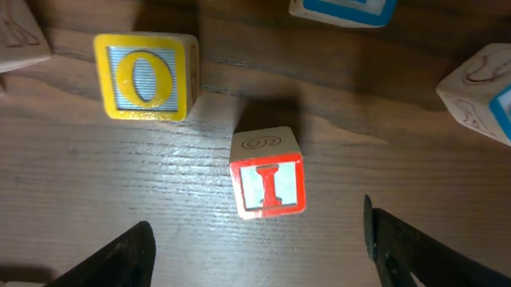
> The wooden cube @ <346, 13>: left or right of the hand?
Looks like right.
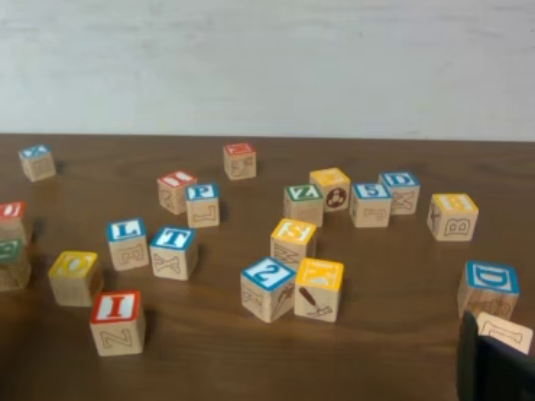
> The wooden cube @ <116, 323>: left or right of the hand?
Looks like left.
